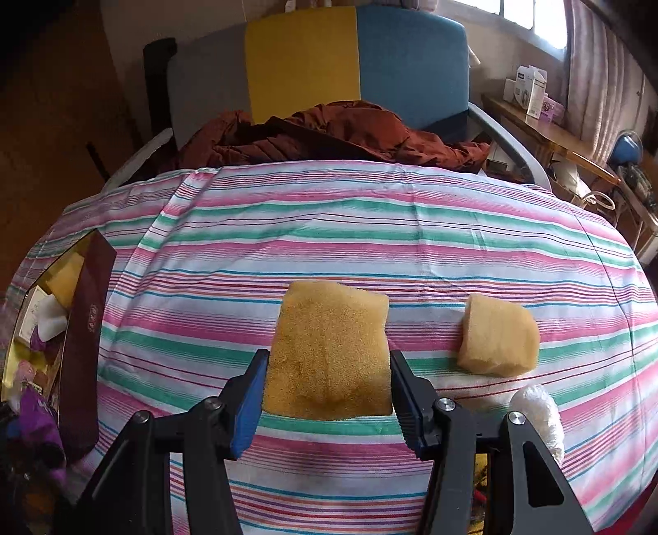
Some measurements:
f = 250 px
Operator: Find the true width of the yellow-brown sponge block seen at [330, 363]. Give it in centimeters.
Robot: 5.3cm
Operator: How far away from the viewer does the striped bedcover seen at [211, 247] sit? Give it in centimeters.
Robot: 25.9cm
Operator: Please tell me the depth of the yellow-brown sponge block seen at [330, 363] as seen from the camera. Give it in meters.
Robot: 0.104m
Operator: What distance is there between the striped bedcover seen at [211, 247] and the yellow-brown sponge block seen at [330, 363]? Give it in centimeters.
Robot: 21.6cm
